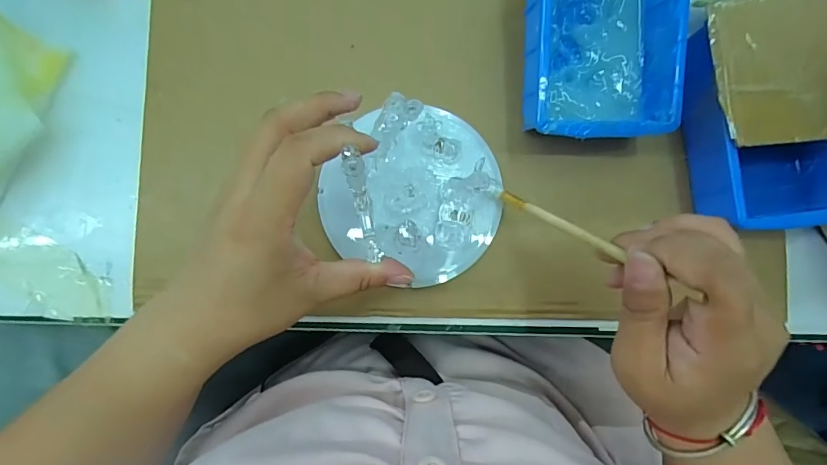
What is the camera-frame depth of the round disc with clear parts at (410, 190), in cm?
31.2
